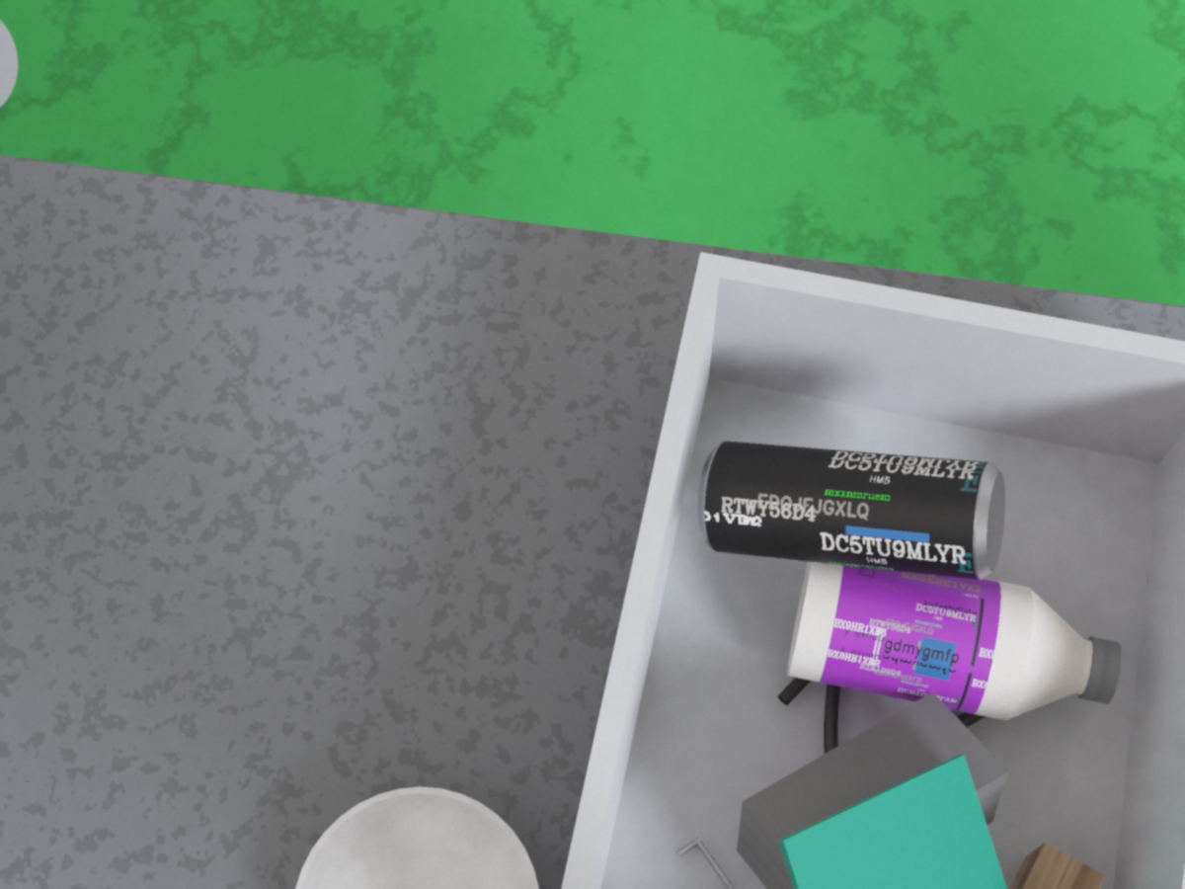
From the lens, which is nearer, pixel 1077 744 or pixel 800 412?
pixel 1077 744

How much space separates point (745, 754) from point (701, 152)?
113.4cm

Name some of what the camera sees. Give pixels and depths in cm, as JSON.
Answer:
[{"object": "bottle", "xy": [944, 641], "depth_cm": 81.7}]

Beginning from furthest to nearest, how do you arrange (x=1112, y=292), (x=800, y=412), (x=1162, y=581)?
(x=1112, y=292)
(x=800, y=412)
(x=1162, y=581)

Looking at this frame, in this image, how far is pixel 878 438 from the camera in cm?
92.6

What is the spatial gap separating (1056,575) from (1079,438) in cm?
7.3

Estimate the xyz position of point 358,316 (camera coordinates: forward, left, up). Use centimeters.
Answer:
(96.1, 12.7, 6.9)

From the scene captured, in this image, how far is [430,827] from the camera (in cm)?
84.7

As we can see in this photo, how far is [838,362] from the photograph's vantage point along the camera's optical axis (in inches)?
34.99

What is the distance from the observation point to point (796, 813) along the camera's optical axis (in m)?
0.781

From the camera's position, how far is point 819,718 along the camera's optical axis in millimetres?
873

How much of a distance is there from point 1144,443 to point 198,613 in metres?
0.488

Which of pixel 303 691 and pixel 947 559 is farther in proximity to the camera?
pixel 303 691

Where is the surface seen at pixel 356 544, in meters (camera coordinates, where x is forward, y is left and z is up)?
(0.913, 0.121, -0.052)

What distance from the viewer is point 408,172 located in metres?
1.898

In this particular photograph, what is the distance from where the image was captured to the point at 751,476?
32.04 inches

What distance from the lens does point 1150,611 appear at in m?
0.873

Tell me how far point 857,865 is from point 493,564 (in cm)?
25.6
